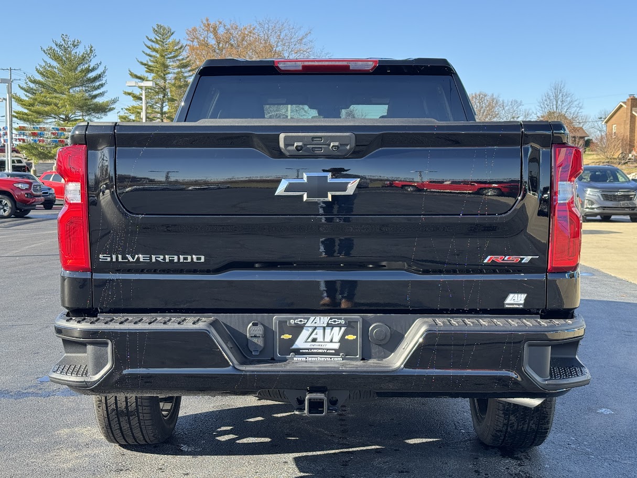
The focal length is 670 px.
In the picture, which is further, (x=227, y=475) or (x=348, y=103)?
(x=348, y=103)

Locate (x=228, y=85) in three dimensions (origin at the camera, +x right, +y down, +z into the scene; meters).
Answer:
(-0.56, -0.96, 4.16)

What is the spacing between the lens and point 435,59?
4090 mm

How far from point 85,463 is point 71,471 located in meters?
0.12

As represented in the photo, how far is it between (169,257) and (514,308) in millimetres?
1478

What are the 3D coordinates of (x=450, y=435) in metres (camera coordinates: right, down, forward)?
(0.81, 1.20, 4.07)

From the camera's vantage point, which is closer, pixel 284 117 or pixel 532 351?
pixel 532 351

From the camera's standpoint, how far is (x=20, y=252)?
13875 millimetres

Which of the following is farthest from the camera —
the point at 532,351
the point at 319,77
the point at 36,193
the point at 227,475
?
the point at 36,193

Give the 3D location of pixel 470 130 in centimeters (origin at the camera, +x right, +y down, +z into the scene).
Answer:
(64, -45, 280)

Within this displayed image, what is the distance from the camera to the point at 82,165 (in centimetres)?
283

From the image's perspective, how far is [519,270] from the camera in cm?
281

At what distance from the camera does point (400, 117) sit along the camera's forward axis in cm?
420

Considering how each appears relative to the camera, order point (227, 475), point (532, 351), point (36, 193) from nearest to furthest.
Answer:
1. point (532, 351)
2. point (227, 475)
3. point (36, 193)

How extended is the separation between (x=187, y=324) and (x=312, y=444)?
1.49 meters

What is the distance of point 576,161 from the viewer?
2.86 metres

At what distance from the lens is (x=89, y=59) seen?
72.7m

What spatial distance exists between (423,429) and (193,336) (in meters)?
1.99

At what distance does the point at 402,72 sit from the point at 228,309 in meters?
2.02

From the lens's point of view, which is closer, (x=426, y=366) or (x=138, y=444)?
(x=426, y=366)

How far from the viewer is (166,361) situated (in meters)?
2.81

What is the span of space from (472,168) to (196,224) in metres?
1.19

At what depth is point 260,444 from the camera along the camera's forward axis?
3893 millimetres
